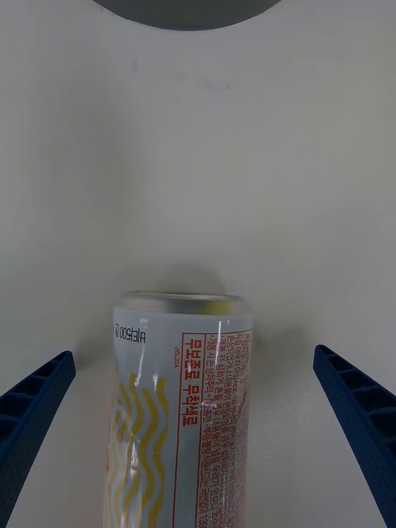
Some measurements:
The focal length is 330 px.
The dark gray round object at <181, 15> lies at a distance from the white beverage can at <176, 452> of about 177 millimetres.
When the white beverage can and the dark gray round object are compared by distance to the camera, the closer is the white beverage can.
